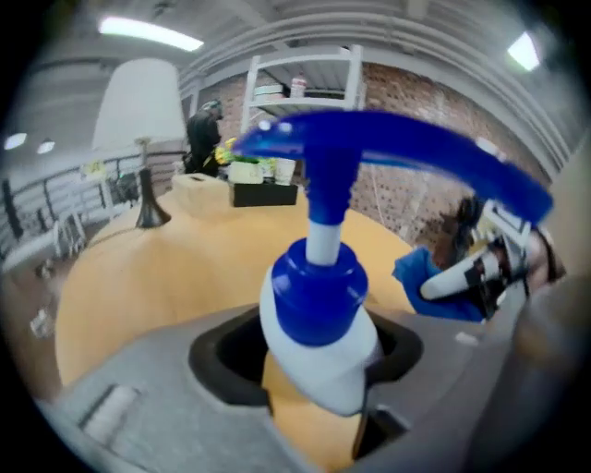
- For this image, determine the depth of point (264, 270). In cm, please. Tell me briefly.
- Its depth is about 22.2 cm.
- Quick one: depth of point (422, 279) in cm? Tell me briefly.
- Point (422, 279) sits about 14.6 cm away.
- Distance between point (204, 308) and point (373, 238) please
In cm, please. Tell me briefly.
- My estimate is 47.8 cm.
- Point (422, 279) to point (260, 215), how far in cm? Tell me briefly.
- The distance is about 40.7 cm.
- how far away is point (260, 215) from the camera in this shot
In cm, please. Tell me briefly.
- Around 41.2 cm.
